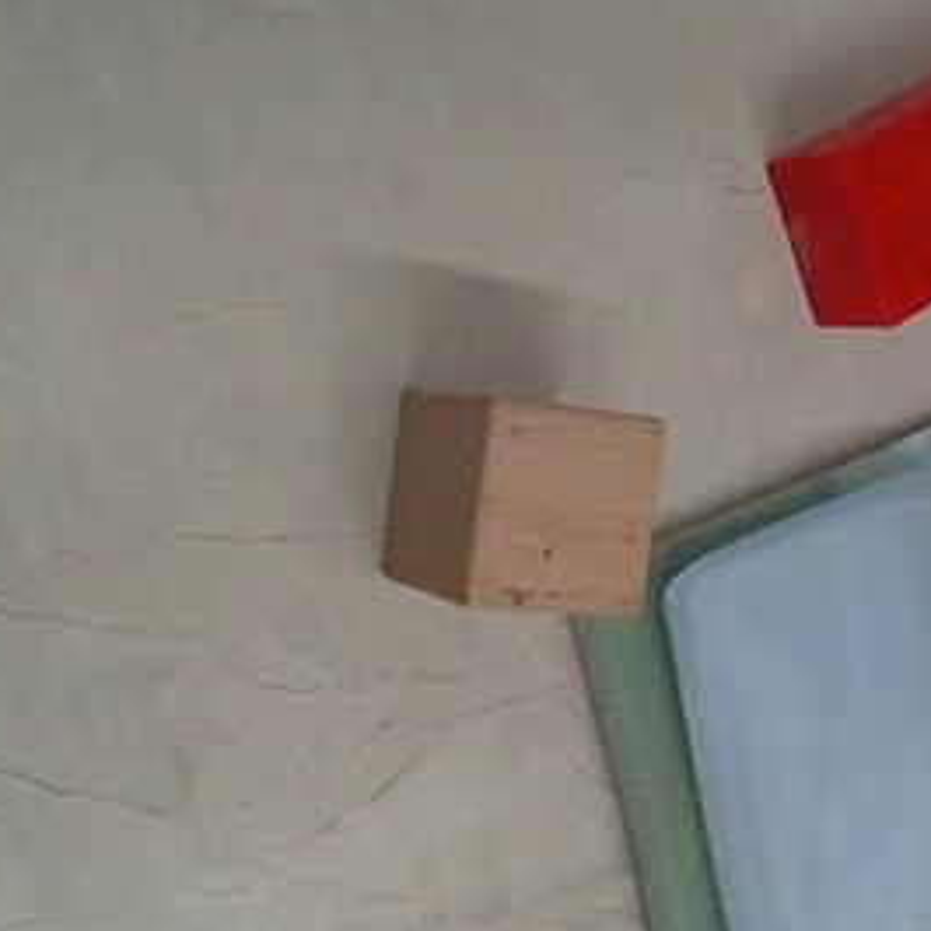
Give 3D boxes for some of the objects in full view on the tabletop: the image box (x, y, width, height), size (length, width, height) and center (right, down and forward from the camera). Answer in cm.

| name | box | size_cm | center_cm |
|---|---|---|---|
| wooden block | [382, 392, 283, 224] | [3.1, 2.9, 3.0] | [0.7, 0.5, 20.9] |

